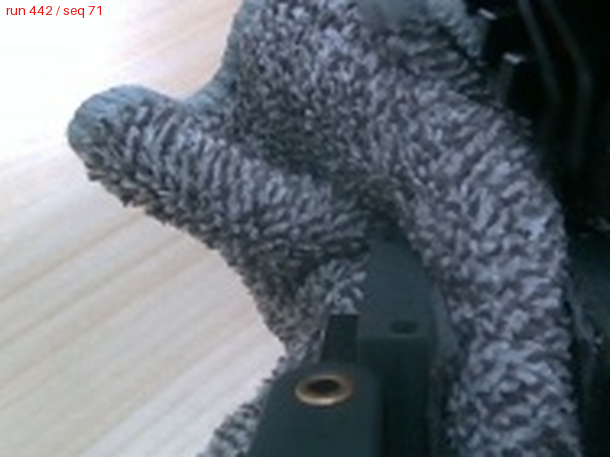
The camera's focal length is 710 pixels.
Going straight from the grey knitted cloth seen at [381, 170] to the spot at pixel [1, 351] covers 155 mm.
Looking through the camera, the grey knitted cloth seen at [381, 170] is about 94 mm away.
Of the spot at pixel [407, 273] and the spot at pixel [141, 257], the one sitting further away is the spot at pixel [141, 257].
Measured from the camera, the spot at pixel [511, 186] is 84 mm away.
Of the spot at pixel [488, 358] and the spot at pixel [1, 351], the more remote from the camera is the spot at pixel [1, 351].
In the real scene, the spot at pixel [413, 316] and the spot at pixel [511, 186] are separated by 21 mm, point to point.
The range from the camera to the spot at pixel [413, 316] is 79 mm.
